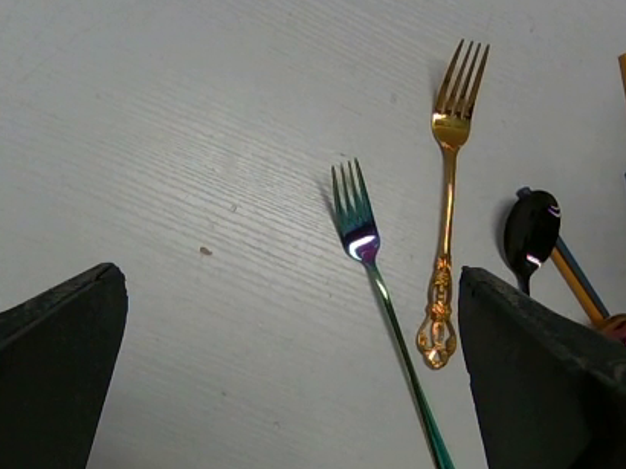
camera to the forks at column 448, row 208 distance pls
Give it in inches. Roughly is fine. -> 15
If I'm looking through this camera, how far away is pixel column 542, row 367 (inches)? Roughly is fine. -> 4
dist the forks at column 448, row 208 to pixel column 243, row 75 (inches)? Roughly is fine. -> 6
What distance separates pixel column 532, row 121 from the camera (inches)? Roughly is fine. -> 16
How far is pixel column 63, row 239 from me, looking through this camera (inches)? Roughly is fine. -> 13
